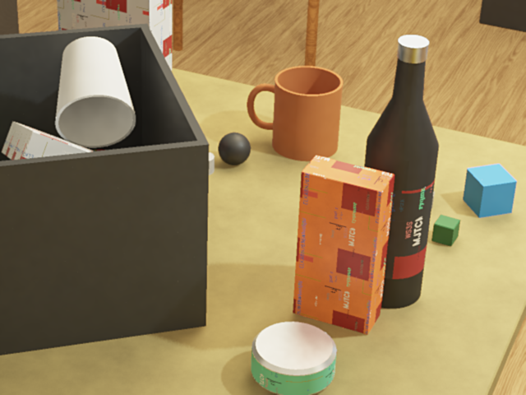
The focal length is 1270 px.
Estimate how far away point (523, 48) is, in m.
3.750
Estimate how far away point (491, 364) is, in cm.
130.9
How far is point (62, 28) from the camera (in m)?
1.700
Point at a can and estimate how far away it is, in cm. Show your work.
Position in the image: (293, 359)
Opposite edges: (251, 358), (335, 358)
Apparent size = 335 - 251 = 84 px
Physical size ≈ 8.3 cm
Depth = focal length · physical size / apparent size = 1270 · 8.3 / 84 = 125.5 cm
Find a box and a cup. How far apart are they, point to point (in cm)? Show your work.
Box: at (342, 243), depth ≈ 130.2 cm
Cup: at (93, 78), depth ≈ 135.1 cm
Gap in the image plane ≈ 31.5 cm
Depth gap = 135.1 - 130.2 = 4.9 cm
Total distance = √(gap in the image plane² + depth gap²) = √(31.5² + 4.9²) = 31.9 cm
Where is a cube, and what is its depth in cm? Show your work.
Position in the image: (489, 190)
Opposite edges: (464, 194), (516, 187)
Apparent size = √((516 - 464)² + (194 - 187)²) = 52 px
Physical size ≈ 6.6 cm
Depth = focal length · physical size / apparent size = 1270 · 6.6 / 52 = 161.2 cm
